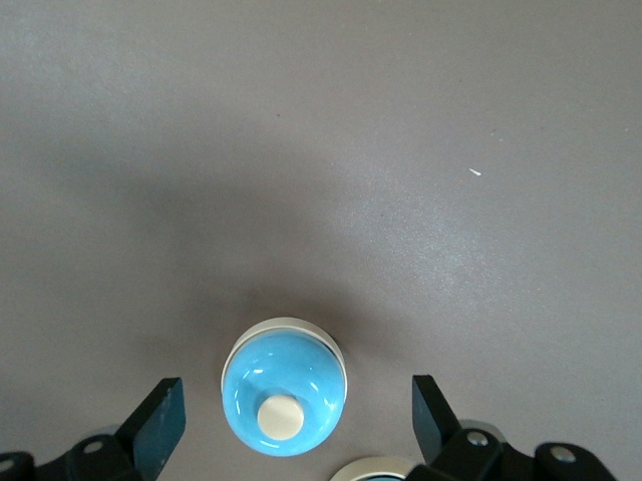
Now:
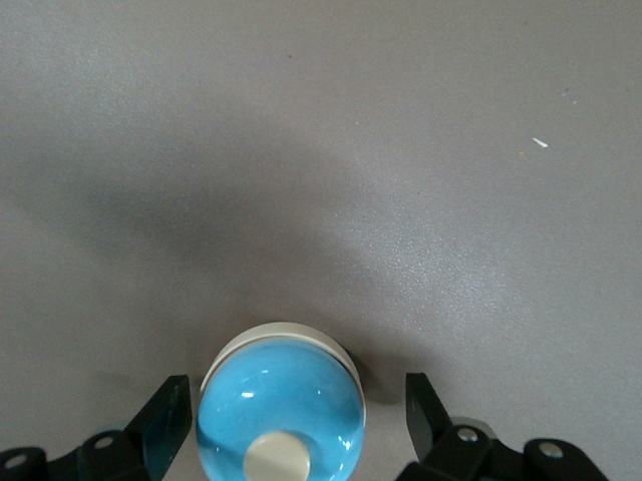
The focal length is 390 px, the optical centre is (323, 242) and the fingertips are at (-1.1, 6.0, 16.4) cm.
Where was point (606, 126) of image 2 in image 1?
[526, 157]
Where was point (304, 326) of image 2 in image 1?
[300, 319]
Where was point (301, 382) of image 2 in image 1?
[297, 361]
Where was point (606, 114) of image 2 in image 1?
[526, 148]
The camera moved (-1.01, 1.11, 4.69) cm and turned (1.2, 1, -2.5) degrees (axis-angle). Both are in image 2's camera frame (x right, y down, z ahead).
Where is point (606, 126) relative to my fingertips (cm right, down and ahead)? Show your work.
In image 1: (526, 157)
Lens distortion: small
Corrected for the turn = (526, 157) rotated by (-1.2, -1, 2.5) degrees = (520, 175)
Shift in x = 520 - 606 = -86 px
Pixels from centre = 520 - 323 = 197 px
Depth = (focal length * move right - pixels from centre * move ahead) / shift = (390 * (-1.01) - 197 * 4.69) / (-86) = (-393.9 - 923.93) / (-86) = -1317.83 / (-86) = 15.3 cm
Right of the camera: about 11.3 cm
Down from the camera: about -4.6 cm
From the fingertips = (right, down, depth) - fingertips = (11.3, -4.6, 15.3) - (-1.1, 6.0, 16.4) = (12.4, -10.6, -1.1) cm
Between the fingers? no
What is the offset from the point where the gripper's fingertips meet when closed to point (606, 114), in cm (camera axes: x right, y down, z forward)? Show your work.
In image 1: (526, 148)
Lens distortion: small
Corrected for the turn = (526, 148) rotated by (-1.2, -1, 2.5) degrees = (520, 166)
Shift in x = 520 - 606 = -86 px
Pixels from centre = 520 - 323 = 197 px
Depth = (focal length * move right - pixels from centre * move ahead) / shift = (390 * (-1.01) - 197 * 4.69) / (-86) = (-393.9 - 923.93) / (-86) = -1317.83 / (-86) = 15.3 cm
Right of the camera: about 11.3 cm
Down from the camera: about -5.1 cm
From the fingertips = (right, down, depth) - fingertips = (11.3, -5.1, 15.3) - (-1.1, 6.0, 16.4) = (12.4, -11.1, -1.1) cm
Between the fingers? no
